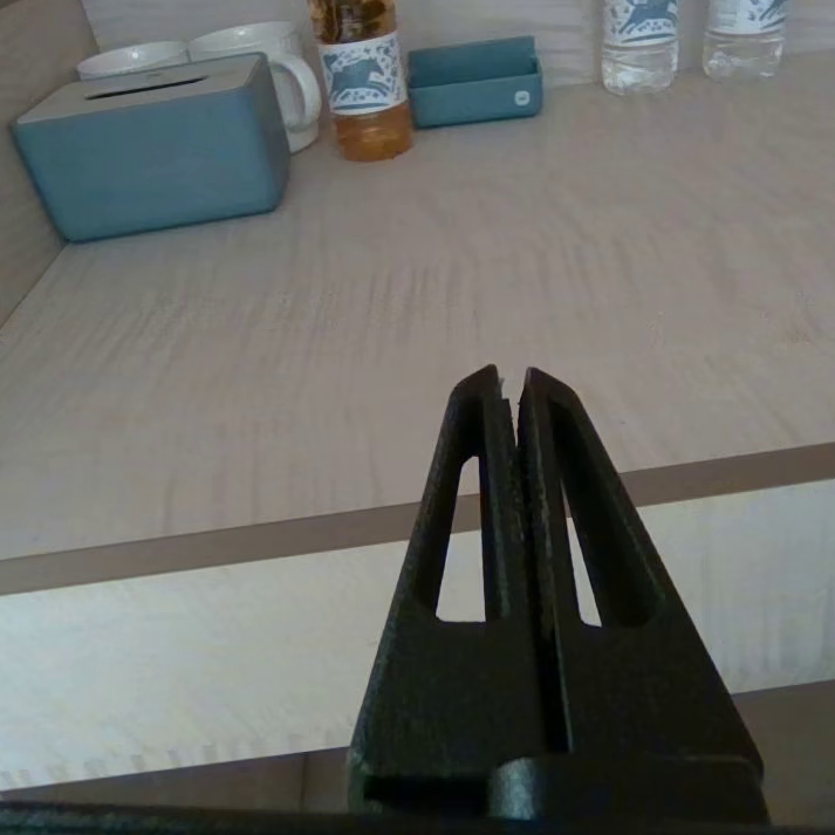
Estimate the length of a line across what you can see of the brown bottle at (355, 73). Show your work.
Physical size ≈ 5.8 cm
Edges: (326, 78), (402, 67)
Size in the image = √((402 − 326)² + (78 − 67)²) = 77 px
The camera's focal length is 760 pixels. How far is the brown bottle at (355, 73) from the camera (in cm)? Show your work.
Distance from the camera = focal length × physical size ÷ size in the image = 760 × 5.8 ÷ 77 = 57.2 cm
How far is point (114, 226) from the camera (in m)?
0.53
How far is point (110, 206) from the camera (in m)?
0.52
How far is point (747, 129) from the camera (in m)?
0.57
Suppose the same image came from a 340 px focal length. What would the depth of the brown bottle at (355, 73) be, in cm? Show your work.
Distance from the camera = focal length × physical size ÷ size in the image = 340 × 5.8 ÷ 77 = 25.6 cm
